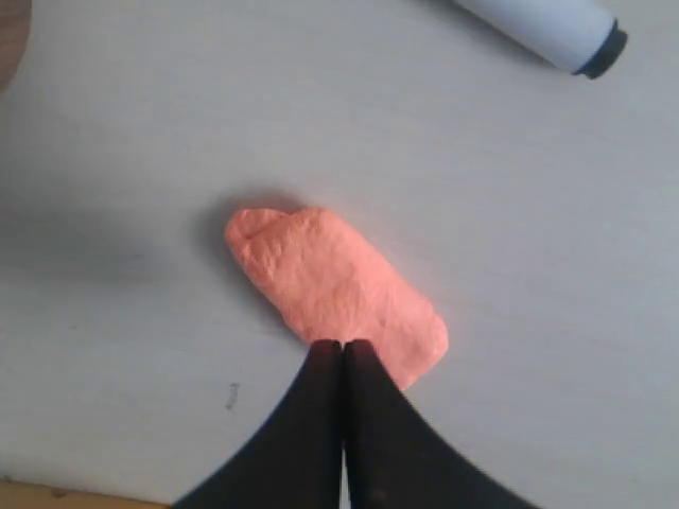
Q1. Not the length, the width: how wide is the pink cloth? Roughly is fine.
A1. roughly 32 mm

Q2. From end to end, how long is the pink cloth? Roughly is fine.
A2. roughly 67 mm

